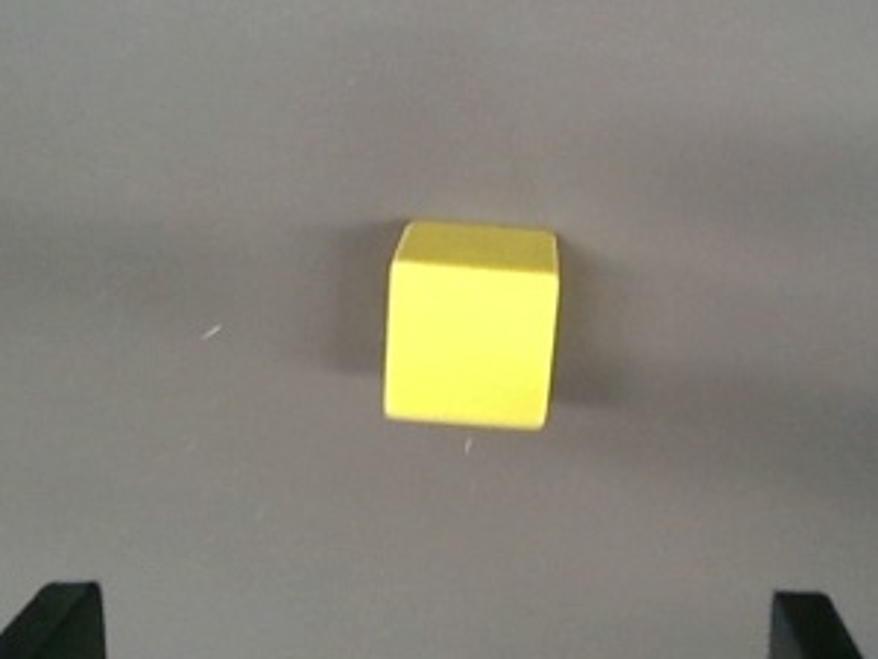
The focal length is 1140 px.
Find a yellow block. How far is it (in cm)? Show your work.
Position in the image: (472, 306)
Edge pixels: (464, 421), (478, 226)
Size in pixels = sqrt((478 - 464)**2 + (421 - 226)**2) = 196 px
True size ~ 6.2 cm
Depth = focal length * true size / size in pixels = 1140 * 6.2 / 196 = 36.1 cm
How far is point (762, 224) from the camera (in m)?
0.377
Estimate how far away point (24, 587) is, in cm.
41.5
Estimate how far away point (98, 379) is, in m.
0.393
